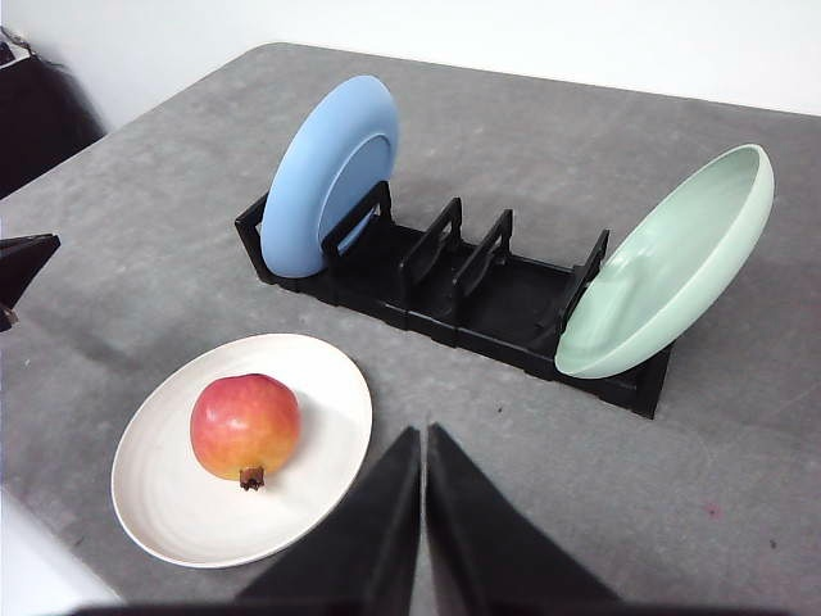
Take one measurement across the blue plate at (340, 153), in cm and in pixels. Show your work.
Real size: about 18.0 cm
Opposite edges: (266, 261), (388, 92)
Size in pixels = sqrt((388 - 266)^2 + (261 - 92)^2) = 208 px
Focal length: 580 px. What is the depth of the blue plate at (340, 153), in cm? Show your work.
Depth = focal length * real size / size in pixels = 580 * 18.0 / 208 = 50.2 cm
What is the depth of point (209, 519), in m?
0.422
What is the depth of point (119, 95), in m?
1.513
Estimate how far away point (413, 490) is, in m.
0.088
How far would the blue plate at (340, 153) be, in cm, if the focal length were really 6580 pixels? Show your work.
Depth = focal length * real size / size in pixels = 6580 * 18.0 / 208 = 569.4 cm
